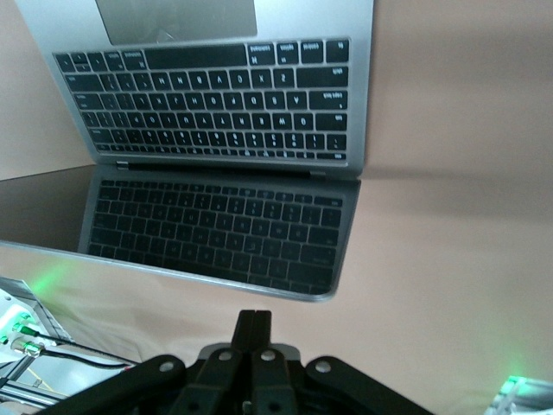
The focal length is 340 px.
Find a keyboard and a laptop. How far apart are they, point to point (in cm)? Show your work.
Keyboard: pixel (257, 101), depth ≈ 28.4 cm
Laptop: pixel (218, 111), depth ≈ 29.9 cm
Gap across the image ≈ 3.7 cm
Depth gap = 29.9 - 28.4 = 1.5 cm
Straight-line distance = √(gap across the image² + depth gap²) = √(3.7² + 1.5²) = 4.0 cm
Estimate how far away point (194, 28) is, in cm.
26.1
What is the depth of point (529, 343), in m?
0.385
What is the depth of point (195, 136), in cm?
32.1
